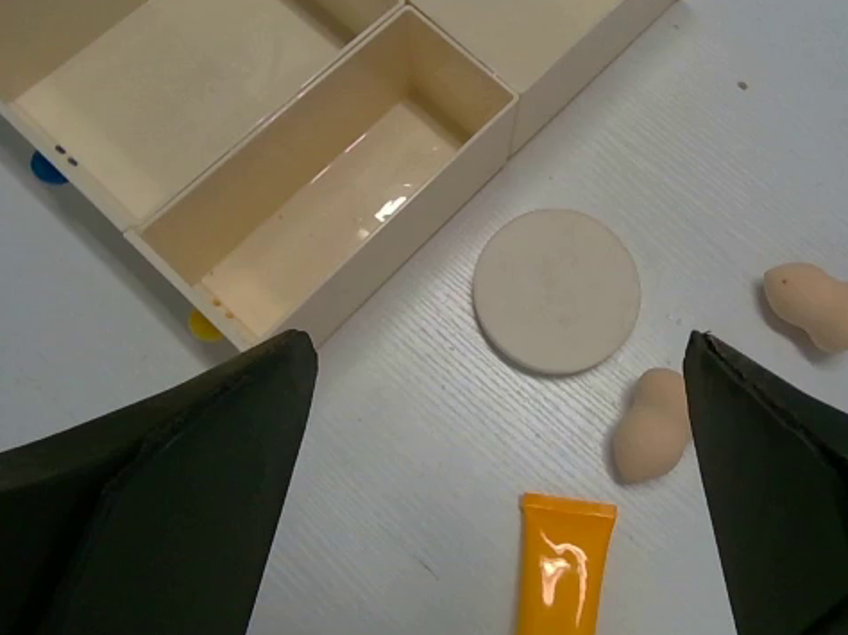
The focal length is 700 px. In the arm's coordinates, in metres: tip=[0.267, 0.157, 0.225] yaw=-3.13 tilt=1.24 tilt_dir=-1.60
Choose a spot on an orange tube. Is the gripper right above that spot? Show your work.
Orange tube: at (560, 619)
Spot straight below the gripper: (472, 452)
Offset right in the image ≈ 0.042 m
Offset up in the image ≈ -0.074 m
Image right, in the arm's axes = (cos(yaw), sin(yaw)) = (cos(-3.13), sin(-3.13)) = (-1.000, -0.012)
Image up, in the arm's axes = (-sin(yaw), cos(yaw)) = (0.012, -1.000)
Move = offset right × image right + offset up × image up = 0.042 × (-1.000, -0.012) + (-0.074) × (0.012, -1.000) = (-0.043, 0.073) m
New position = tip + move = (0.267, 0.157) + (-0.043, 0.073) = (0.224, 0.230) m
Distance to move = √((-0.043)² + 0.073²) = 0.085 m
Lined up (within 0.02 m)? 0.085 ≥ 0.02, so no
